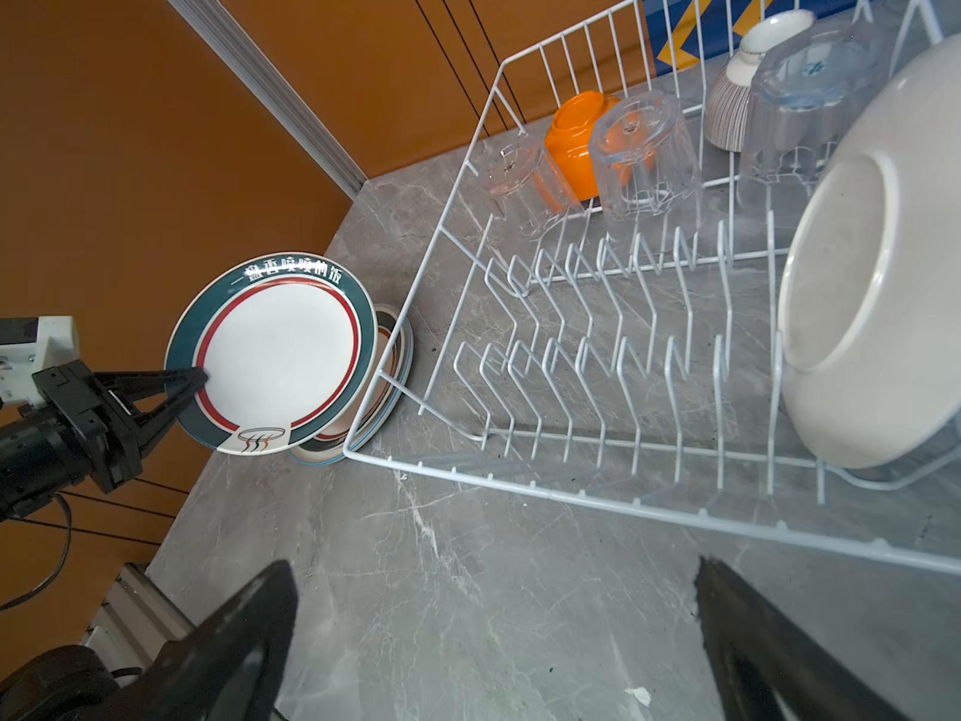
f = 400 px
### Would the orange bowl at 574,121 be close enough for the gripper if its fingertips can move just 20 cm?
Nope.

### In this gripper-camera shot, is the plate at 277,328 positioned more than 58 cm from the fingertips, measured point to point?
Nope.

